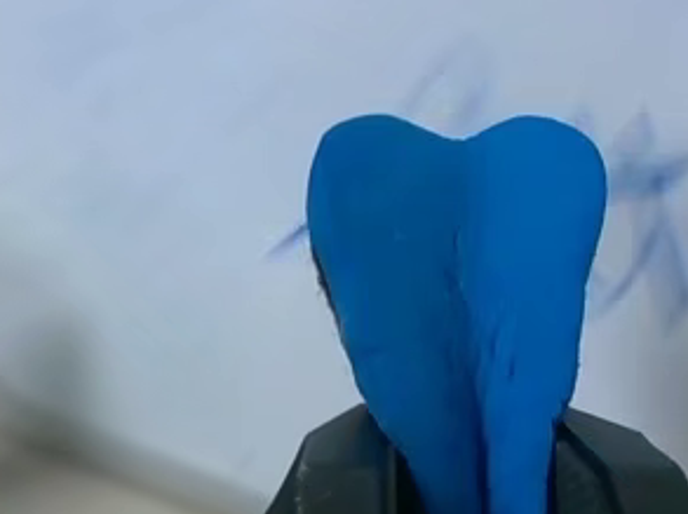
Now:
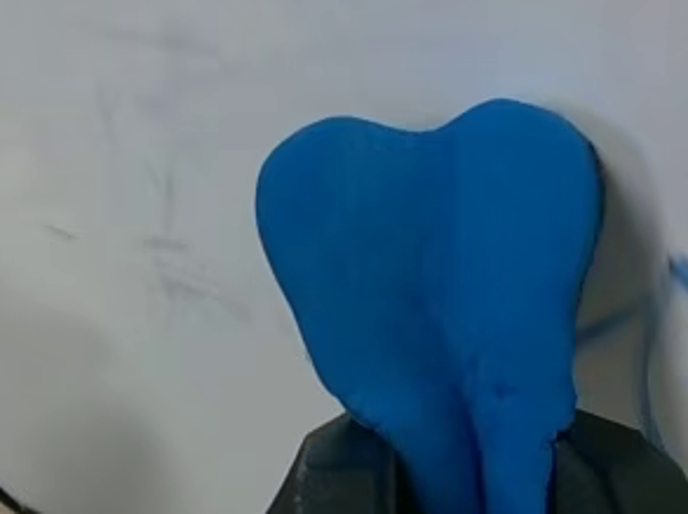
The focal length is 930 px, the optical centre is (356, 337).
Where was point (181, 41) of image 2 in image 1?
[81, 17]
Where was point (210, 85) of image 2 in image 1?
[100, 45]
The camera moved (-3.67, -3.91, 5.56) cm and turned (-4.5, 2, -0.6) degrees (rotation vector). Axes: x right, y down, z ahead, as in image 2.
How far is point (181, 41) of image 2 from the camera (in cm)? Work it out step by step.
In image 1: (81, 17)
Lens distortion: small
Corrected for the turn = (81, 17) rotated by (4.5, -2, 0.6) degrees = (40, -75)
Disparity in x = 40 - 181 = -141 px
Pixels from centre = 40 - 356 = -316 px
Depth = (focal length × move right - pixels from centre × move ahead) / disparity = (930 × (-3.67) - (-316) × 5.56) / (-141) = (-3413.1 - (-1756.96)) / (-141) = -1656.14 / (-141) = 11.7 cm
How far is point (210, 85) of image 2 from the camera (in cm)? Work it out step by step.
In image 1: (100, 45)
Lens distortion: small
Corrected for the turn = (100, 45) rotated by (4.5, -2, 0.6) degrees = (60, -44)
Disparity in x = 60 - 210 = -150 px
Pixels from centre = 60 - 356 = -296 px
Depth = (focal length × move right - pixels from centre × move ahead) / disparity = (930 × (-3.67) - (-296) × 5.56) / (-150) = (-3413.1 - (-1645.76)) / (-150) = -1767.34 / (-150) = 11.8 cm
